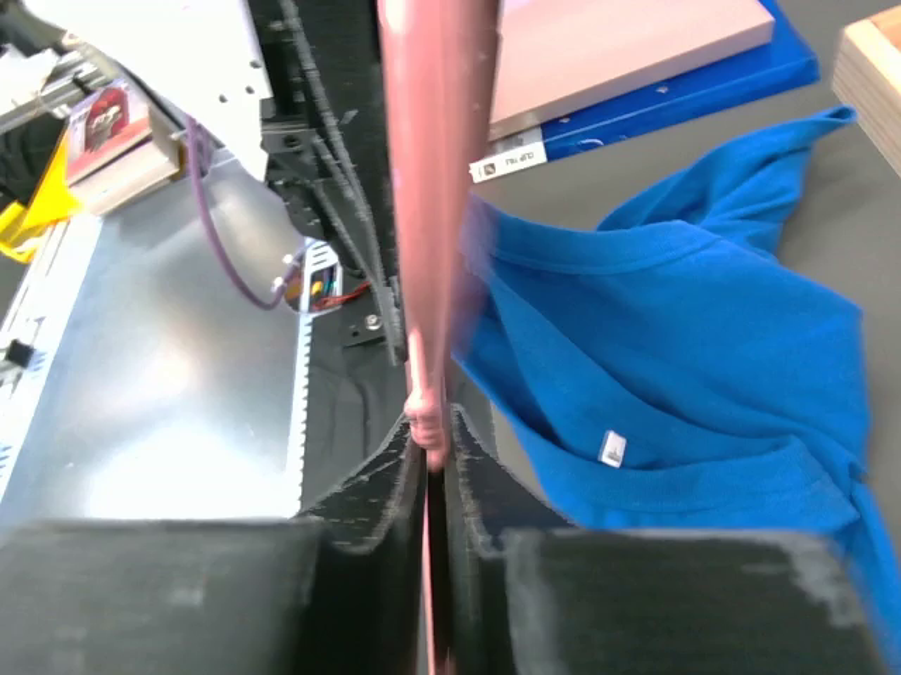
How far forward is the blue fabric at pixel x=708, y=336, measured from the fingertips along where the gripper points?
Still 11.3 cm.
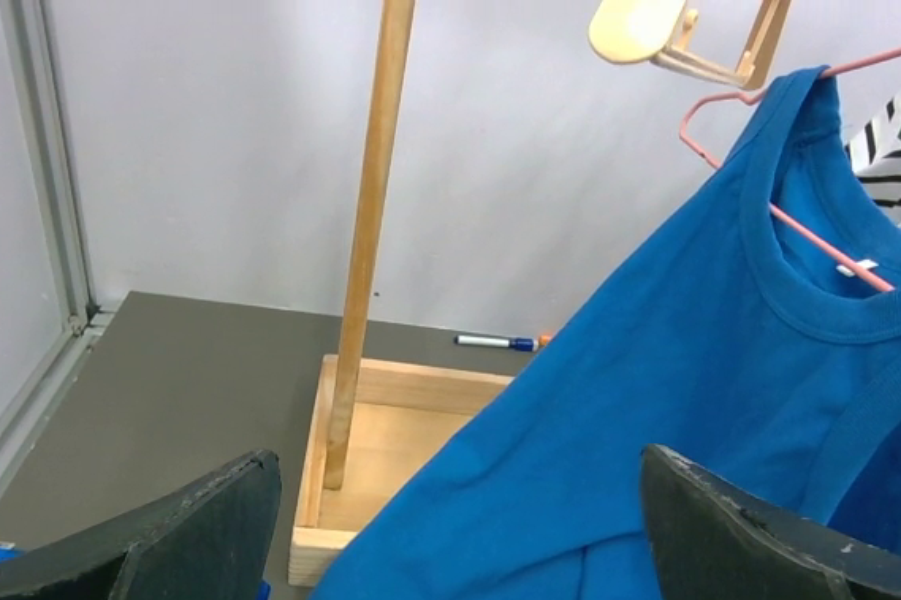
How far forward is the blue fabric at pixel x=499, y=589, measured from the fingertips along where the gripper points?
Still 8.4 cm.
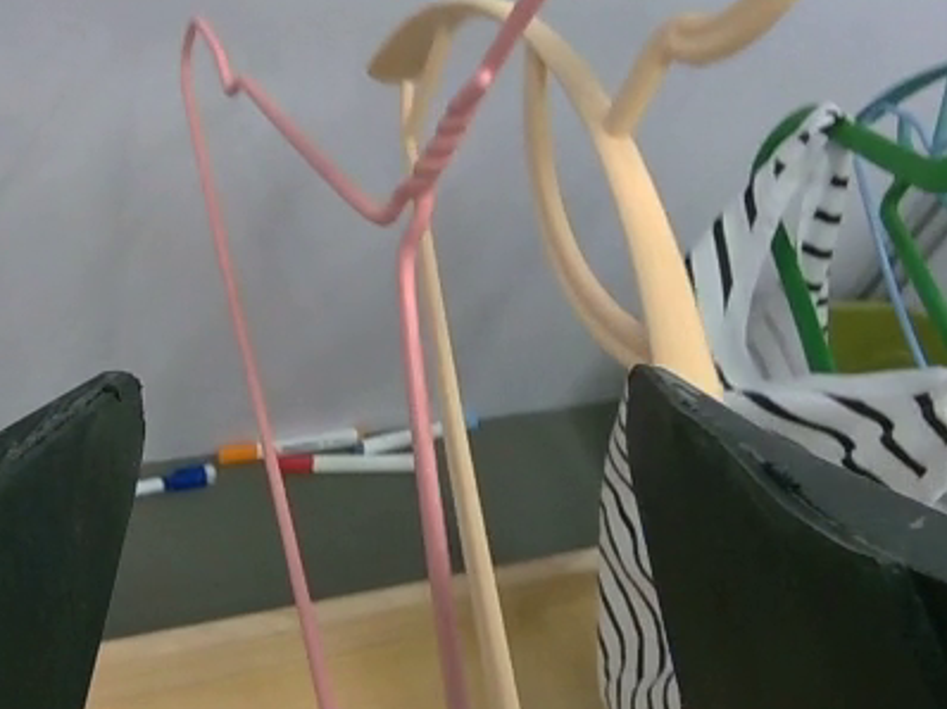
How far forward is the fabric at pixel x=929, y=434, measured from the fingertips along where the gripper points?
Still 7.0 cm.
